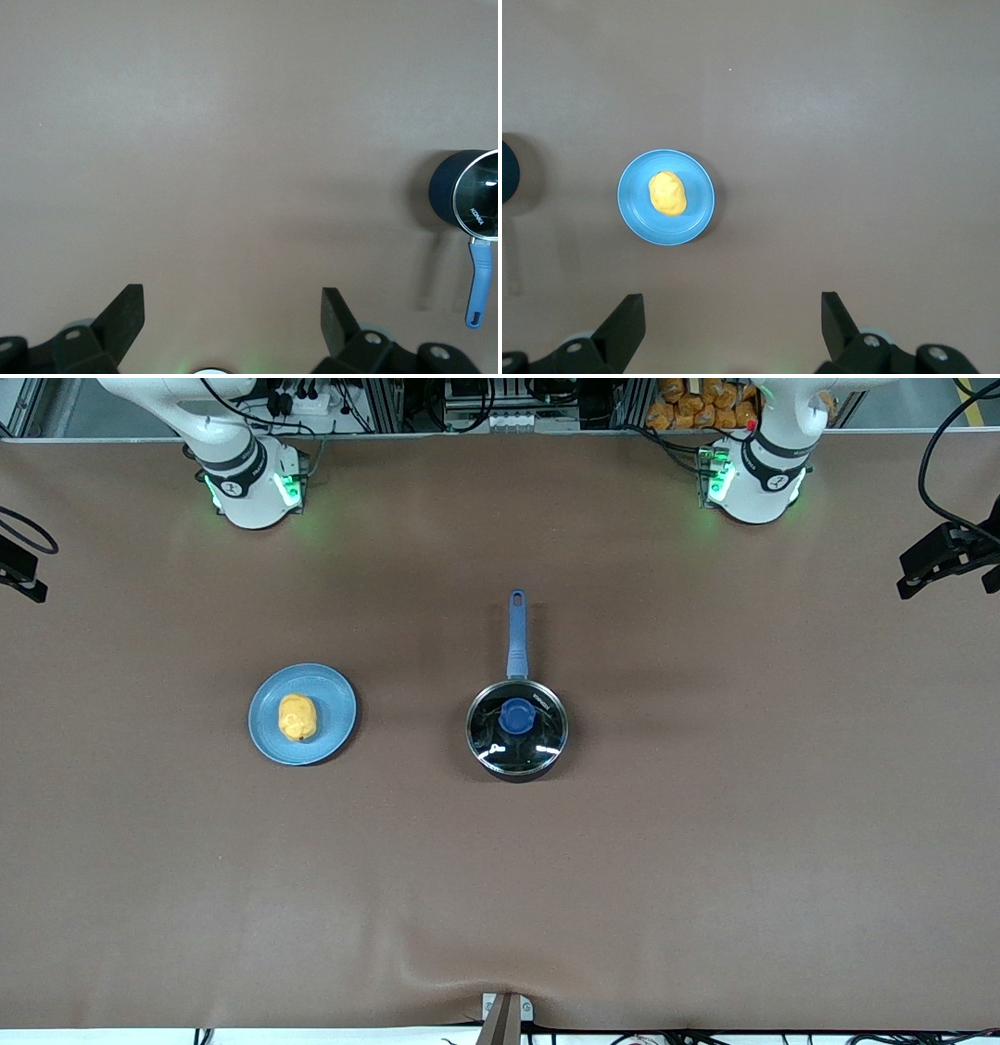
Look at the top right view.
The true width of the potato seen at (667, 193) is 7 cm.
